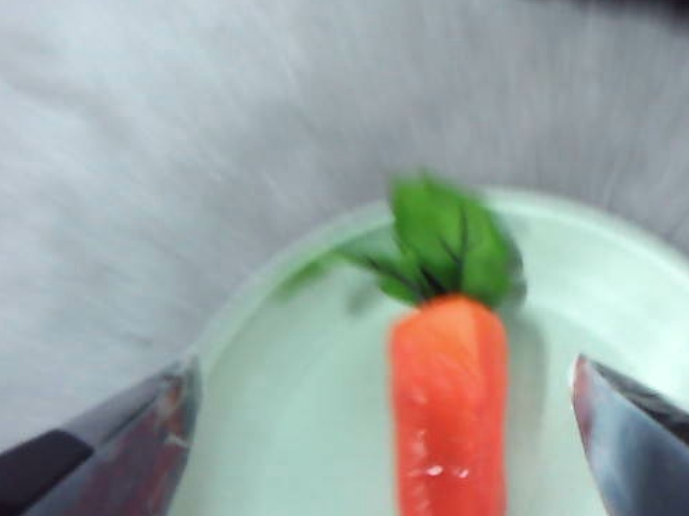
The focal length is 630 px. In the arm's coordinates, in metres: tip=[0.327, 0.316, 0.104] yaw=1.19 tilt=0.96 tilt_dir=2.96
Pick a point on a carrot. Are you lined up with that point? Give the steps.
Carrot: at (447, 422)
Going straight down, the gripper lands at: (441, 445)
Offset right in the picture ~ 0.002 m
Offset up in the picture ~ 0.005 m
Picture right, in the arm's axes = (cos(yaw), sin(yaw)) = (cos(1.19), sin(1.19)) = (0.372, 0.928)
Picture up, in the arm's axes = (-sin(yaw), cos(yaw)) = (-0.928, 0.372)
Move = offset right * picture right + offset up * picture up = 0.002 * (0.372, 0.928) + 0.005 * (-0.928, 0.372) = (-0.004, 0.004) m
Target = tip + move = (0.327, 0.316) + (-0.004, 0.004) = (0.323, 0.320) m
Distance to move = sqrt((-0.004)**2 + 0.004**2) = 0.006 m
Lined up (within 0.02 m)? 0.006 < 0.02, so yes
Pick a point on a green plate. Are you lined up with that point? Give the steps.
Green plate: at (279, 449)
Going straight down, the gripper lands at: (441, 445)
Offset right in the picture ~ -0.066 m
Offset up in the picture ~ 0.010 m
Picture right, in the arm's axes = (cos(yaw), sin(yaw)) = (cos(1.19), sin(1.19)) = (0.372, 0.928)
Picture up, in the arm's axes = (-sin(yaw), cos(yaw)) = (-0.928, 0.372)
Move = offset right * picture right + offset up * picture up = -0.066 * (0.372, 0.928) + 0.010 * (-0.928, 0.372) = (-0.034, -0.058) m
Target = tip + move = (0.327, 0.316) + (-0.034, -0.058) = (0.293, 0.258) m
Distance to move = sqrt((-0.034)**2 + (-0.058)**2) = 0.067 m
Lined up (within 0.02 m)? 0.067 >= 0.02, so no
